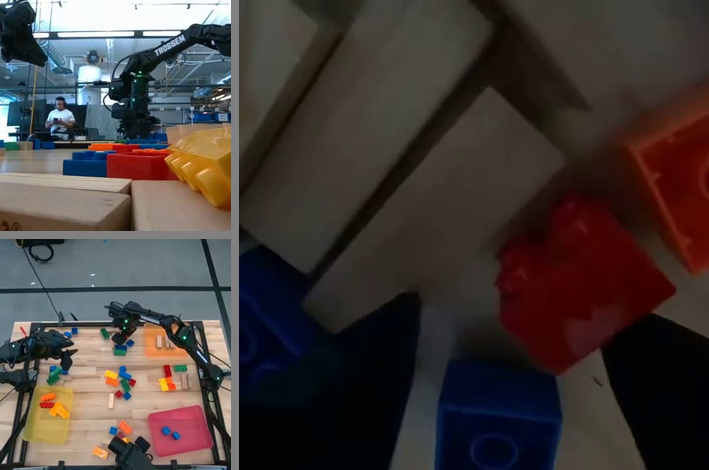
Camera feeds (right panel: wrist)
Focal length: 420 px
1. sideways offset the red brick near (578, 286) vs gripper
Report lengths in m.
Right by 0.012 m
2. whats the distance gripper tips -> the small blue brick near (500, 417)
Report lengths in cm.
About 2.7 cm
